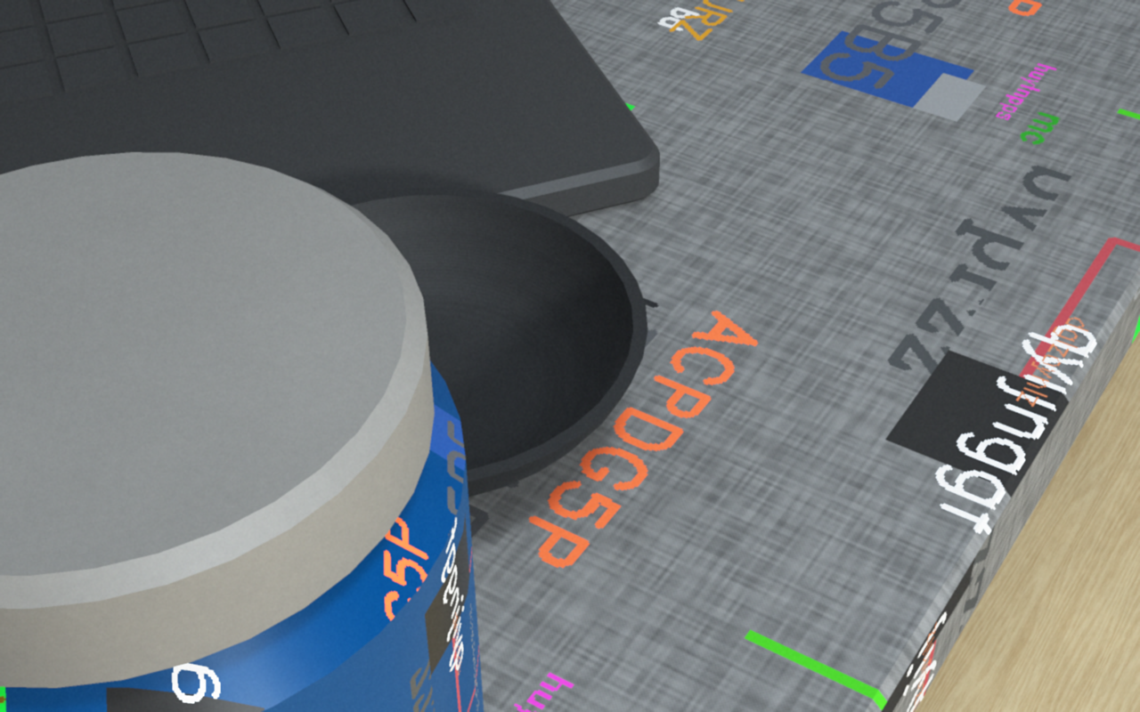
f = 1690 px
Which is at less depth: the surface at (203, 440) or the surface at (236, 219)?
the surface at (203, 440)
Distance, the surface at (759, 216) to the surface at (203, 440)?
approx. 0.274 m
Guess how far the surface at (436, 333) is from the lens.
approx. 0.379 m
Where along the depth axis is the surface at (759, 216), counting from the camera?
approx. 0.416 m
